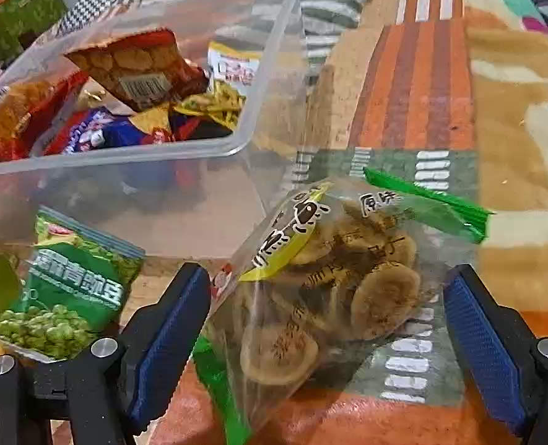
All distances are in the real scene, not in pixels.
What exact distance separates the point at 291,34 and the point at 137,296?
14.9cm

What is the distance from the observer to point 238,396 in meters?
0.098

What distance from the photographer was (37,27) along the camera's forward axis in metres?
1.306

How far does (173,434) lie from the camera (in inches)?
4.83

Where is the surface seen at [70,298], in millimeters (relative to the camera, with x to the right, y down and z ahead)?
(-93, 37, 156)

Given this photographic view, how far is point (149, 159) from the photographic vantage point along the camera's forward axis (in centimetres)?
12.2

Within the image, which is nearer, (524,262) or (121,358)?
(121,358)

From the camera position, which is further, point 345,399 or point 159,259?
point 159,259

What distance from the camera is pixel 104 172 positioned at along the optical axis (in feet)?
0.435

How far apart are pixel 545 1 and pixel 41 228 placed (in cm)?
150.8

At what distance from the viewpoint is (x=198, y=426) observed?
0.124 meters

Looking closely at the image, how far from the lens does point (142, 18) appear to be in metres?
0.234

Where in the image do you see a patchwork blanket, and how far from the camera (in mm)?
(417, 87), 209 mm

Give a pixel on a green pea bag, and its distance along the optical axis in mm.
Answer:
(73,291), 158 mm

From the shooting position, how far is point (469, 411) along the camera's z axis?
106 mm

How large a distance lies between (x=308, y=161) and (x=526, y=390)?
0.529 feet

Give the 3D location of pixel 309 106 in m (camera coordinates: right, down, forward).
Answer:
(0.021, -0.072, 0.230)

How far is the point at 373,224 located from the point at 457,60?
17.8 cm

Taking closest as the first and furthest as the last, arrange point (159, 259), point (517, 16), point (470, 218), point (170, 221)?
point (470, 218)
point (170, 221)
point (159, 259)
point (517, 16)
